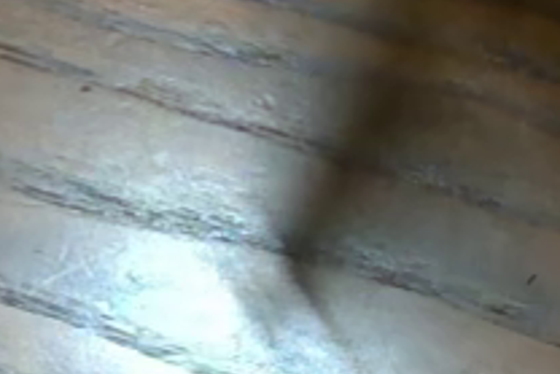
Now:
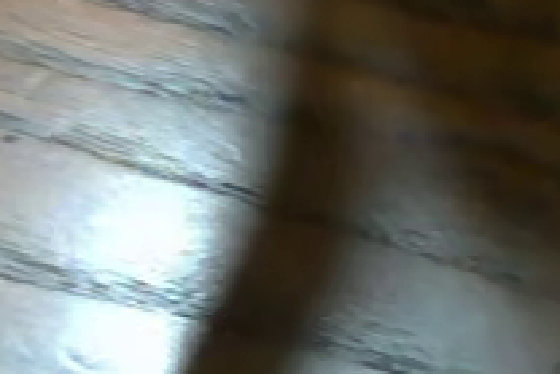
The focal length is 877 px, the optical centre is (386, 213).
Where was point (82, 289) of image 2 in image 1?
[140, 217]
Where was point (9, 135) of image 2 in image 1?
[86, 87]
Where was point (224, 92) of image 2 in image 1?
[264, 52]
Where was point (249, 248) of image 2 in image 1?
[279, 183]
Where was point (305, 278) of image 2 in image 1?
[325, 206]
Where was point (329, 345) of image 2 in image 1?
[344, 263]
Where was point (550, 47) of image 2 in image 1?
[520, 13]
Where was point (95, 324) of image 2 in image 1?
[149, 248]
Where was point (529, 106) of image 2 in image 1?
[504, 61]
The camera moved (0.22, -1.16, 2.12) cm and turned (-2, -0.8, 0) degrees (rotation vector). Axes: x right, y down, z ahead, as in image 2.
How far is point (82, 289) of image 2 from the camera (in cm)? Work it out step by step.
Same point in image 1: (140, 217)
Lens distortion: small
Corrected for the turn = (140, 217) rotated by (2, 0.8, 0) degrees = (153, 186)
Disparity in y = 186 − 289 = -103 px
Pixels from centre = 186 − 213 = -27 px
Depth = (focal length × move down − pixels from centre × move ahead) / disparity = (877 × (-1.16) − (-27) × 2.12) / (-103) = (-1017.32 − (-57.24)) / (-103) = -960.08 / (-103) = 9.3 cm
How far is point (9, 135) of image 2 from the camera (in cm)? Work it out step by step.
Same point in image 1: (86, 87)
Lens distortion: small
Corrected for the turn = (86, 87) rotated by (2, 0.8, 0) degrees = (98, 56)
Disparity in x = 98 − 9 = 89 px
Pixels from centre = 98 − 386 = -288 px
Depth = (focal length × move right − pixels from centre × move ahead) / disparity = (877 × 0.22 − (-288) × 2.12) / 89 = (192.94 − (-610.56)) / 89 = 803.5 / 89 = 9.0 cm
